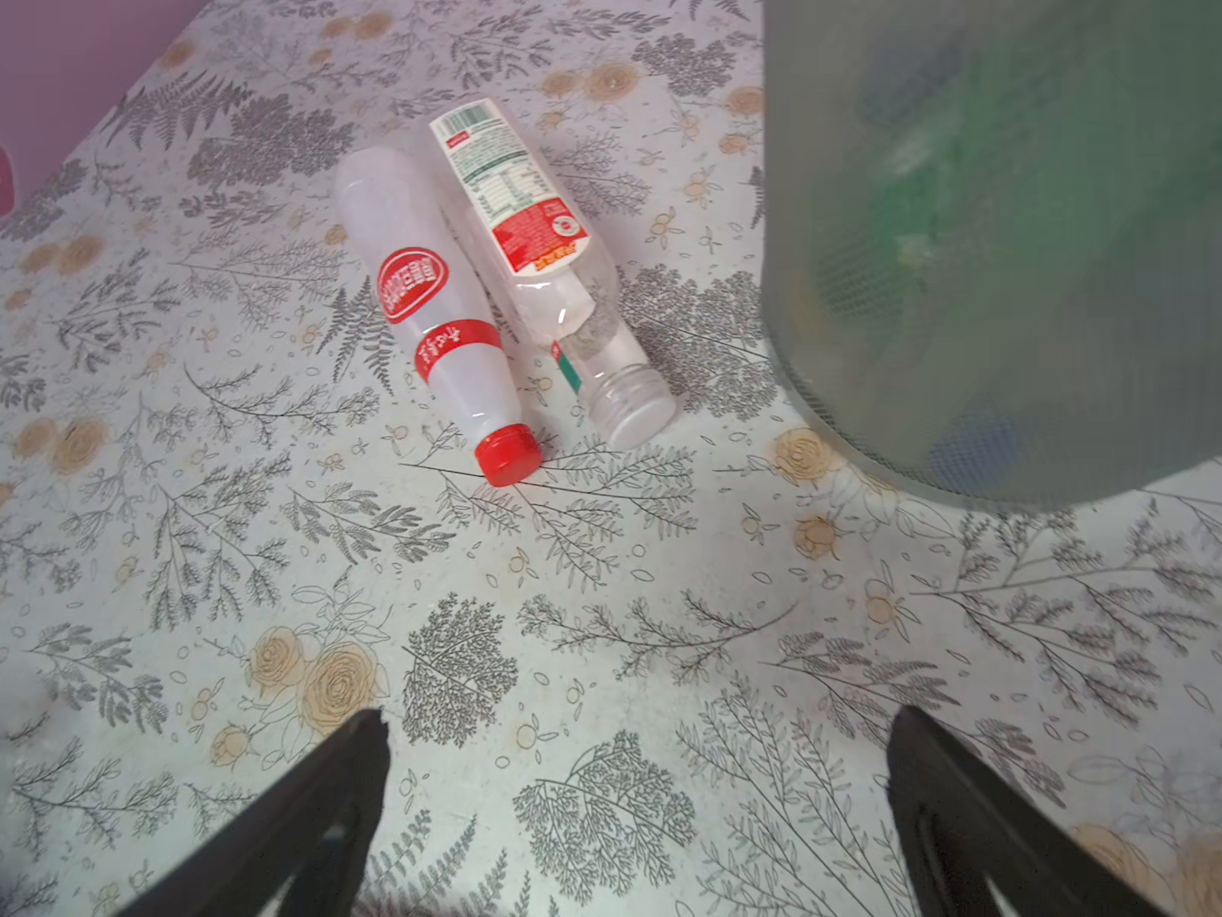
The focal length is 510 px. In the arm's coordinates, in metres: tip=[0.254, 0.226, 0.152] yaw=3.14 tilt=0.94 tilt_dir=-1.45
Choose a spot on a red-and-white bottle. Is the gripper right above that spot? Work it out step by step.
Red-and-white bottle: at (430, 294)
Where the gripper would land: (685, 727)
Gap right in the image ≈ -0.118 m
Gap up in the image ≈ 0.187 m
Image right, in the arm's axes = (cos(yaw), sin(yaw)) = (cos(3.14), sin(3.14)) = (-1.000, 0.002)
Image up, in the arm's axes = (-sin(yaw), cos(yaw)) = (-0.002, -1.000)
Move = gap right * image right + gap up * image up = -0.118 * (-1.000, 0.002) + 0.187 * (-0.002, -1.000) = (0.118, -0.187) m
Goal = tip + move = (0.254, 0.226) + (0.118, -0.187) = (0.372, 0.039) m
Distance to move = sqrt(0.118^2 + (-0.187)^2) = 0.221 m
Lined up (within 0.02 m)? 0.221 >= 0.02, so no
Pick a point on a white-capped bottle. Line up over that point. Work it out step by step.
White-capped bottle: at (537, 250)
Where the gripper would land: (685, 727)
Gap right in the image ≈ -0.058 m
Gap up in the image ≈ 0.196 m
Image right, in the arm's axes = (cos(yaw), sin(yaw)) = (cos(3.14), sin(3.14)) = (-1.000, 0.002)
Image up, in the arm's axes = (-sin(yaw), cos(yaw)) = (-0.002, -1.000)
Move = gap right * image right + gap up * image up = -0.058 * (-1.000, 0.002) + 0.196 * (-0.002, -1.000) = (0.058, -0.196) m
Goal = tip + move = (0.254, 0.226) + (0.058, -0.196) = (0.312, 0.030) m
Distance to move = sqrt(0.058^2 + (-0.196)^2) = 0.204 m
Lined up before moving (within 0.02 m)? 0.204 >= 0.02, so no
